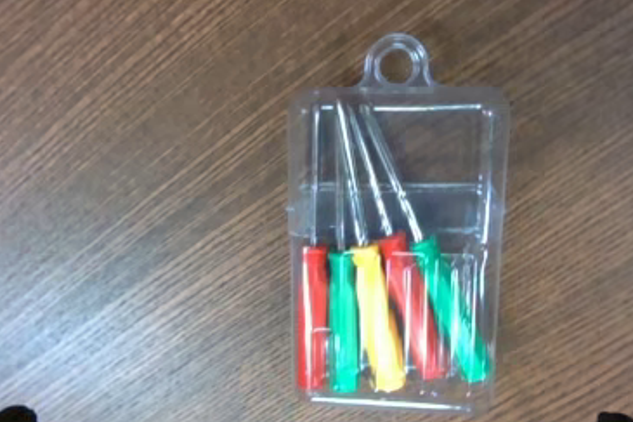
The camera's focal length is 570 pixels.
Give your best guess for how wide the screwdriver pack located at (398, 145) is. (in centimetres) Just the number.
7.7
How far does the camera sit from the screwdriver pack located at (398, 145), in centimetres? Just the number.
20.3
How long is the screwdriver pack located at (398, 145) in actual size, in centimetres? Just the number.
13.9
